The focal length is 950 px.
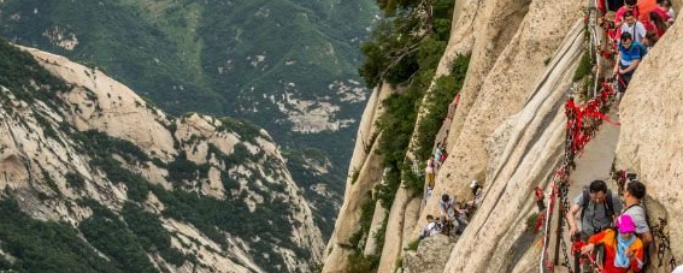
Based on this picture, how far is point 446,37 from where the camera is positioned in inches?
1615

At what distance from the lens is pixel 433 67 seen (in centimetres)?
3869

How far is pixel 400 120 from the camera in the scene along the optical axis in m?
39.6

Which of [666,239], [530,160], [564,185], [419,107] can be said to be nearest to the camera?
[666,239]

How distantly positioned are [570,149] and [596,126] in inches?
58.0

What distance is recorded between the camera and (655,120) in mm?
15281

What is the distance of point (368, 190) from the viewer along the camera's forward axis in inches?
1679

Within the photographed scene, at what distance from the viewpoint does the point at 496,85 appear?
2716cm

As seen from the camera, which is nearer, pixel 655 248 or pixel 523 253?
pixel 655 248

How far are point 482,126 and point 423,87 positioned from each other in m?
10.3

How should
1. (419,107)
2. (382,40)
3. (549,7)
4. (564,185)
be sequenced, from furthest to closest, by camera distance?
(382,40)
(419,107)
(549,7)
(564,185)

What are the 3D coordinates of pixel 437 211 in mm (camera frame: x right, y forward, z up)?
(2809, 27936, -2176)

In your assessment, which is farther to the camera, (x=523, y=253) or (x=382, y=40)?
(x=382, y=40)

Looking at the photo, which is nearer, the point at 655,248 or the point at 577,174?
the point at 655,248

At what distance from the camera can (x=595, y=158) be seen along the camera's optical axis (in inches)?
692

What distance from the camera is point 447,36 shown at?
134ft

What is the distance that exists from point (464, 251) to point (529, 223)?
355cm

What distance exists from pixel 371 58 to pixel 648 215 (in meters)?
31.6

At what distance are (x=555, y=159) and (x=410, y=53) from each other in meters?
24.1

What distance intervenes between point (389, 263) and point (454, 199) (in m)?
7.01

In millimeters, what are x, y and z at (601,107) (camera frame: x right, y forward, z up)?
(5073, 18879, 563)

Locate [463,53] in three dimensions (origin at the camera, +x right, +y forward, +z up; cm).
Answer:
(431, 3403, 294)

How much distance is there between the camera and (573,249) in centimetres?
1395
